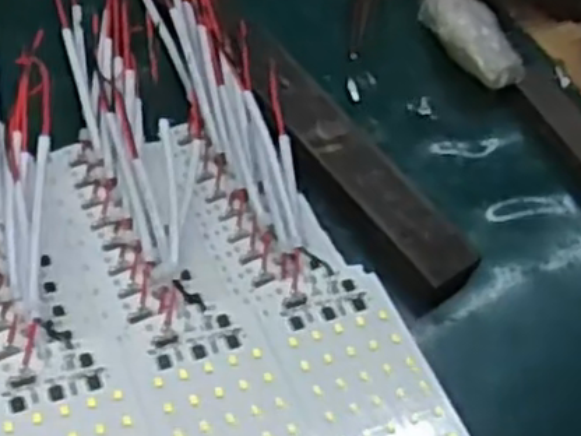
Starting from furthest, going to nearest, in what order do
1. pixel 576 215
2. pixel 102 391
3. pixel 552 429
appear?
pixel 576 215 > pixel 552 429 > pixel 102 391

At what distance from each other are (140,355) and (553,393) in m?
0.175

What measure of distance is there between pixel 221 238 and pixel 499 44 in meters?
0.174

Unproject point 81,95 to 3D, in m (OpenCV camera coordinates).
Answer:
(-0.093, -0.054, 0.401)

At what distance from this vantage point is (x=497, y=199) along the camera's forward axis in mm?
427

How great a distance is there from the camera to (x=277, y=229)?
1.187 ft

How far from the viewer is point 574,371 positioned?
0.387 m

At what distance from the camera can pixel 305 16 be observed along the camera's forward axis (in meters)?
0.475

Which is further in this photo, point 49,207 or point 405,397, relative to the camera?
point 49,207

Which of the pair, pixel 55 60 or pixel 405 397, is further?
pixel 55 60

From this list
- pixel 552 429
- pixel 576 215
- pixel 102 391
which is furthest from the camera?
pixel 576 215

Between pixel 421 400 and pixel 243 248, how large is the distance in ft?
0.312

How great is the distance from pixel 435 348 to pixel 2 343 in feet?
0.570

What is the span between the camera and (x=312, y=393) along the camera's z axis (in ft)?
1.029

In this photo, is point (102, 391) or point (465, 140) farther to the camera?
point (465, 140)

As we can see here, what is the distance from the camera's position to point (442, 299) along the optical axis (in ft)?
1.294

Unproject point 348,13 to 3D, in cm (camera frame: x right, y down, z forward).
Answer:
(2.9, -10.5, 47.2)

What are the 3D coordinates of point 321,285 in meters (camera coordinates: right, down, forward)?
(0.011, 0.025, 0.341)

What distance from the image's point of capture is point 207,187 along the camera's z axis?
0.391 metres

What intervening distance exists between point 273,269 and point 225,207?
40 millimetres

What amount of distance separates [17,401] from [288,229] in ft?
0.407

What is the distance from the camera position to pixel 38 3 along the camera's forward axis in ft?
1.402

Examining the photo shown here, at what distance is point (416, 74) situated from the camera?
0.458 metres
